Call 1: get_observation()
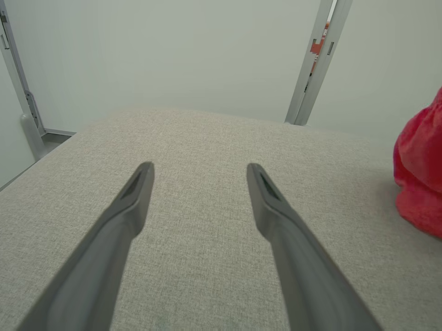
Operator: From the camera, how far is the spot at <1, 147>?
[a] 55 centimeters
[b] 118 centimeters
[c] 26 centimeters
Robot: a
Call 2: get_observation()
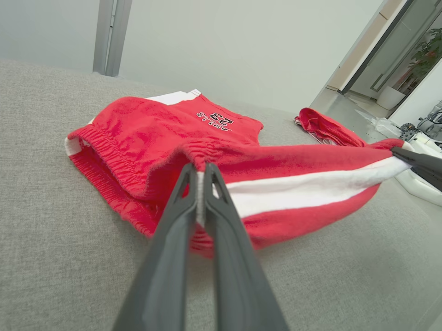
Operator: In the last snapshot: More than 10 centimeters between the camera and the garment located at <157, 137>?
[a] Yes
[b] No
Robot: a
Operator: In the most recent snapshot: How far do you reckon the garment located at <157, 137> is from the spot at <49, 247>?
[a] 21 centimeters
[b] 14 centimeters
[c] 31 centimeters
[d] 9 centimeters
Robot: b
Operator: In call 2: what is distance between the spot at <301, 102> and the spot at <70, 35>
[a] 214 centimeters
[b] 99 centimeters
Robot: b
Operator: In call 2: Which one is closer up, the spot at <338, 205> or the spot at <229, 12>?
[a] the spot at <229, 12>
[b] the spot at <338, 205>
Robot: b
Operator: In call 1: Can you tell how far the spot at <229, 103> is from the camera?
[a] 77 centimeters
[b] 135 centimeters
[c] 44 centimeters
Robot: a
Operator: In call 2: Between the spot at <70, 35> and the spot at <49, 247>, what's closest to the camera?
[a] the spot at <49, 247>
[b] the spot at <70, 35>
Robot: a
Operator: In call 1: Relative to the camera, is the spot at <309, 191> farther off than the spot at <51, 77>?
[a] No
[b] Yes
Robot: a
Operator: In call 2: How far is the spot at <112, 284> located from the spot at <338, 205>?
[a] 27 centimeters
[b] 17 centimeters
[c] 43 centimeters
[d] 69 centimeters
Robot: b
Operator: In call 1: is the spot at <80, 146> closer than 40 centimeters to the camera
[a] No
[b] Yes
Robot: b
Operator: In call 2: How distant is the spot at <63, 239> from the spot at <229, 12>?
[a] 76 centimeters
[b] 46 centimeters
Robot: a
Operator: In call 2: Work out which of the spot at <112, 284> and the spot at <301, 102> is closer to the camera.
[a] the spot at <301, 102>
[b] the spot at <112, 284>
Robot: b
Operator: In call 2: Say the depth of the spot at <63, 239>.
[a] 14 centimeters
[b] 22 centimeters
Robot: a
